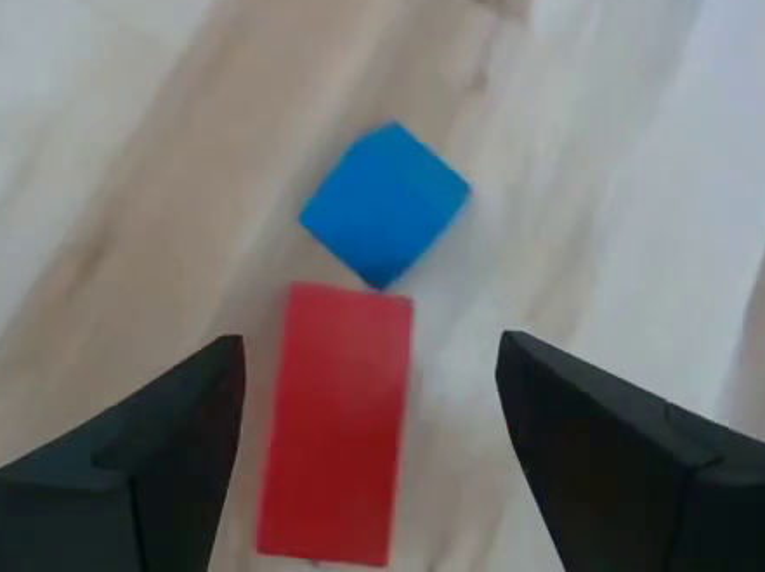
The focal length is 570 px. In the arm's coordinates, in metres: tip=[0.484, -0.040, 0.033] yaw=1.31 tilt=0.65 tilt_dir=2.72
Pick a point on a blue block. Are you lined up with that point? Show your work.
Blue block: pixel (387, 200)
Spot straight below the gripper: (361, 367)
Error right in the image ≈ 0.009 m
Error up in the image ≈ 0.045 m
Image right, in the arm's axes = (cos(yaw), sin(yaw)) = (cos(1.31), sin(1.31)) = (0.258, 0.966)
Image up, in the arm's axes = (-sin(yaw), cos(yaw)) = (-0.966, 0.258)
Move = error right · image right + error up · image up = 0.009 · (0.258, 0.966) + 0.045 · (-0.966, 0.258) = (-0.041, 0.020) m
Goal = tip + move = (0.484, -0.040) + (-0.041, 0.020) = (0.443, -0.020) m
Distance to move = √((-0.041)² + 0.020²) = 0.046 m
Lined up (within 0.02 m)? 0.046 ≥ 0.02, so no
